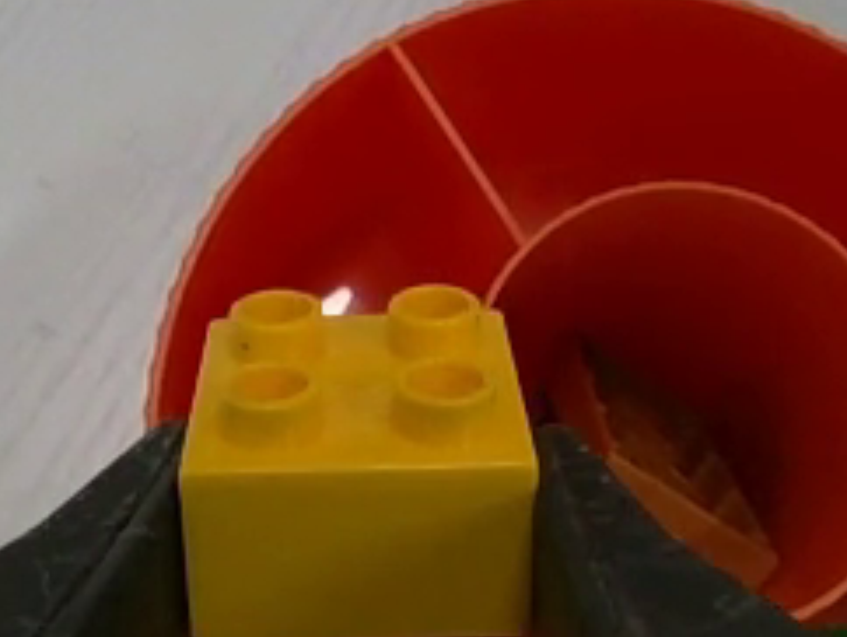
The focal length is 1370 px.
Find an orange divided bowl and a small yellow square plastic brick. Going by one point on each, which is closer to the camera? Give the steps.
Orange divided bowl: pixel (691, 190), depth ≈ 18.9 cm
Small yellow square plastic brick: pixel (355, 463), depth ≈ 12.2 cm
Depths: 12.2 < 18.9
Closer to the camera: small yellow square plastic brick
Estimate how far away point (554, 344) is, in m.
0.227
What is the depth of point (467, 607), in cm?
12.7
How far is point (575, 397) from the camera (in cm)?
22.4
